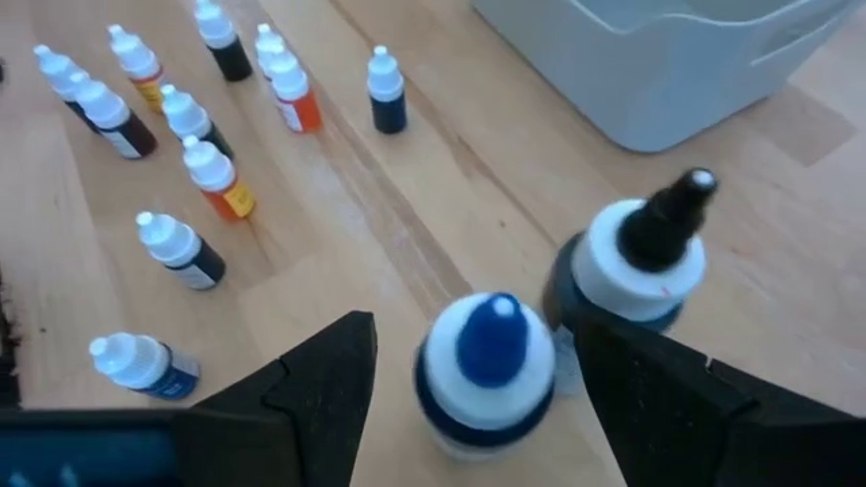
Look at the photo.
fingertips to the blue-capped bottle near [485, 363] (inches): 1.0
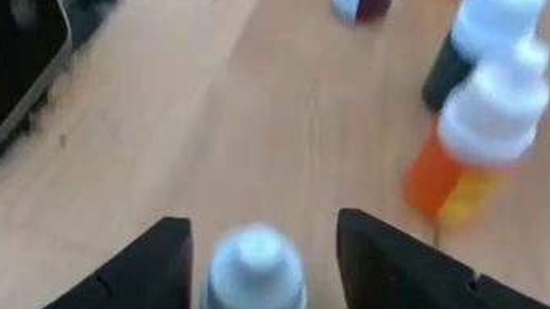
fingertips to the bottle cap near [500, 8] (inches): 2.8
